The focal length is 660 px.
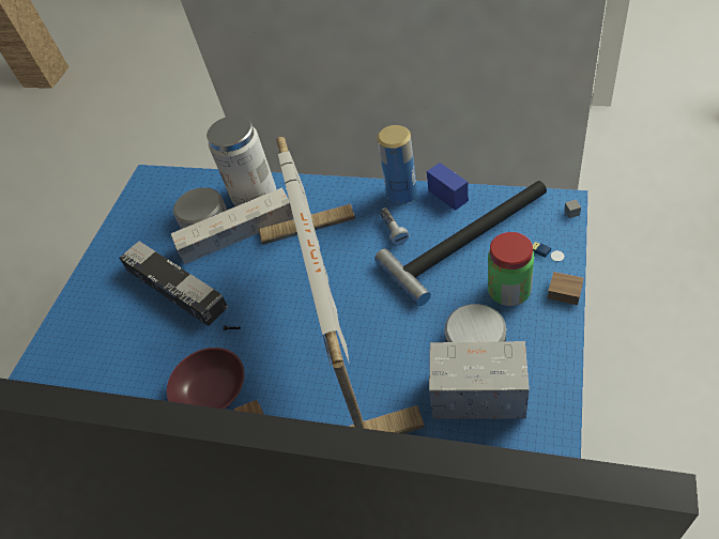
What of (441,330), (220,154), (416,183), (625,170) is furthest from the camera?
(625,170)

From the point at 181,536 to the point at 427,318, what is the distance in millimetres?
489

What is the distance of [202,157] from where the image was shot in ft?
7.92

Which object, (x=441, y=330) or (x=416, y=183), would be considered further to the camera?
(x=416, y=183)

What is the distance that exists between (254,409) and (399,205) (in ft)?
1.40

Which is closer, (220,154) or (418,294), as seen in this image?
(418,294)

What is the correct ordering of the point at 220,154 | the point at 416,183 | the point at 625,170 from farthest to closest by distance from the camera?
the point at 625,170 > the point at 416,183 > the point at 220,154

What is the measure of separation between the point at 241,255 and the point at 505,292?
44.0 cm

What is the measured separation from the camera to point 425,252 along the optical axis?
1.02m

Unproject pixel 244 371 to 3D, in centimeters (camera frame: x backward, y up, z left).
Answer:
(-93.0, -14.2, 15.9)

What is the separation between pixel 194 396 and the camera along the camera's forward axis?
3.103 ft

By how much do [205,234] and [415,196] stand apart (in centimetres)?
35.1

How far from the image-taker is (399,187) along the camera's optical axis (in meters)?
1.08

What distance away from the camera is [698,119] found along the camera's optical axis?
2167 mm

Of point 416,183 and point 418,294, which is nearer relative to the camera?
point 418,294

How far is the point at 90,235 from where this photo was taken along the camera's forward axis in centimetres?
224.7

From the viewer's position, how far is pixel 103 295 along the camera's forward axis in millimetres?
1095

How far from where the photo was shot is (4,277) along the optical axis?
218.5 centimetres

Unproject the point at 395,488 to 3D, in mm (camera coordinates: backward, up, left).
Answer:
(-373, -123, -20)

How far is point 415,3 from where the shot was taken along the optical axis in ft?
4.20

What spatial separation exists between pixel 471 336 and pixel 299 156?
92.4 centimetres

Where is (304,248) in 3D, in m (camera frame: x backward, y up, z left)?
(-0.828, 0.026, 0.068)

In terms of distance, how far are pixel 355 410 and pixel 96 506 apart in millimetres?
323
